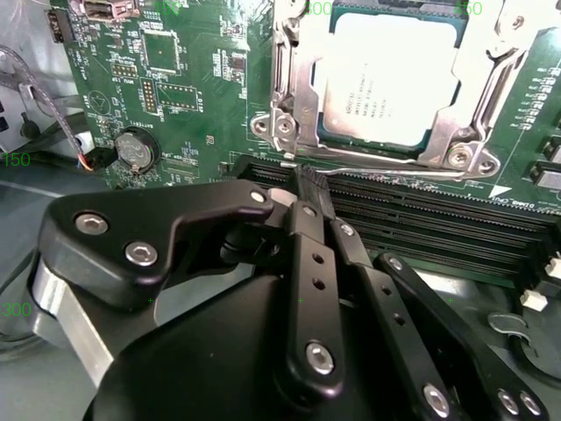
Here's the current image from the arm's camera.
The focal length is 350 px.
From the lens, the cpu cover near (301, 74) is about 129 millimetres away.
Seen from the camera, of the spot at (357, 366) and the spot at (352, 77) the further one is the spot at (352, 77).
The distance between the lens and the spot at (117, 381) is 52 millimetres.
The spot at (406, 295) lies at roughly 107 millimetres from the camera.
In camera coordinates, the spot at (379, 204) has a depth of 158 millimetres.
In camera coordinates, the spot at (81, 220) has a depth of 72 millimetres.
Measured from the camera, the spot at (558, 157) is 121 millimetres away.
